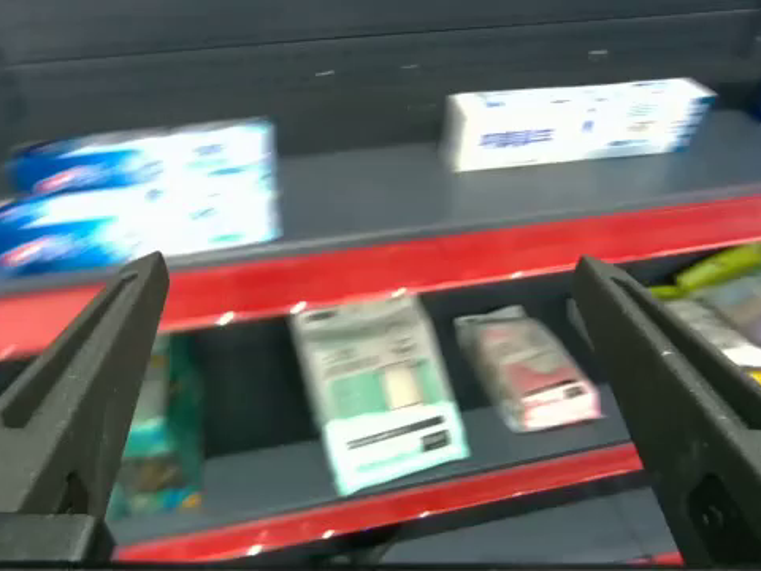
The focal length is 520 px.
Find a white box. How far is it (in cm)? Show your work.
Position in the image: (581, 122)
Opposite edges: (444, 134), (709, 110)
Size in pixels = √((709 − 444)² + (134 − 110)²) = 266 px
Physical size ≈ 21.7 cm
Distance from the camera = focal length × physical size ÷ size in pixels = 520 × 21.7 ÷ 266 = 42.4 cm
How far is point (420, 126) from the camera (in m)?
0.52
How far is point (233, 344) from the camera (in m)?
0.81
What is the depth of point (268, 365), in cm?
79.6
